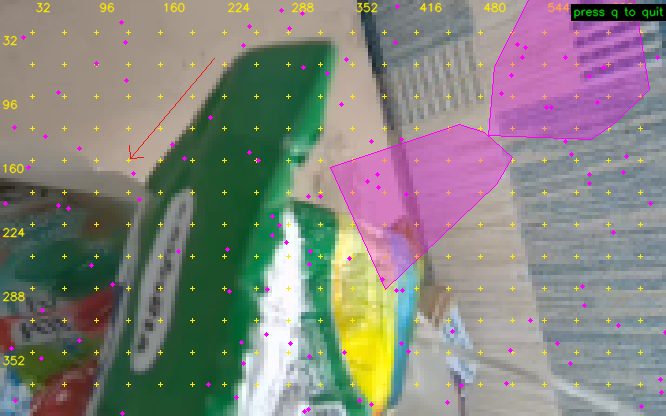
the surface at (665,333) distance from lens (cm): 62.3
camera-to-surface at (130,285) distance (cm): 9.5
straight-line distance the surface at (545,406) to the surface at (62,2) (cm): 64.7
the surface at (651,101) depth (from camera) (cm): 59.4
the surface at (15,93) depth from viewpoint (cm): 34.7
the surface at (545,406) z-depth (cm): 70.6
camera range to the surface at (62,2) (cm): 38.6
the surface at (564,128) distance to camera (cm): 63.8
